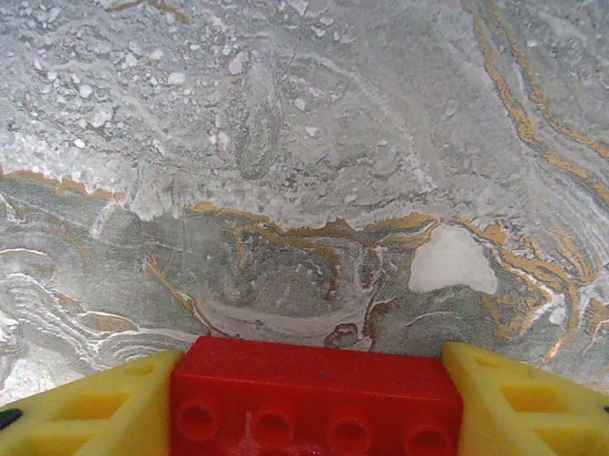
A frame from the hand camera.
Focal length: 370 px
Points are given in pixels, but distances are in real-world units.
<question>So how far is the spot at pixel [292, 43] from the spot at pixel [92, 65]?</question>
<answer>Roughly 0.051m.</answer>
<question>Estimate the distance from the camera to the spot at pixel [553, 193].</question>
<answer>Roughly 0.088m.</answer>
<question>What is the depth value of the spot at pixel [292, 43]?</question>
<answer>Roughly 0.088m.</answer>
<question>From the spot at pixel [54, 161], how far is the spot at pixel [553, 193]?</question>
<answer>Roughly 0.127m.</answer>
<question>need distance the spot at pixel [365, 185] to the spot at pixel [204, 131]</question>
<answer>Roughly 0.043m.</answer>
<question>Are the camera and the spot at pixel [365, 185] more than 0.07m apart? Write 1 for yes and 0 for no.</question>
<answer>1</answer>
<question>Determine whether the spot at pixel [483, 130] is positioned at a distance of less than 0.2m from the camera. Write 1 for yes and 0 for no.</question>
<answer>1</answer>
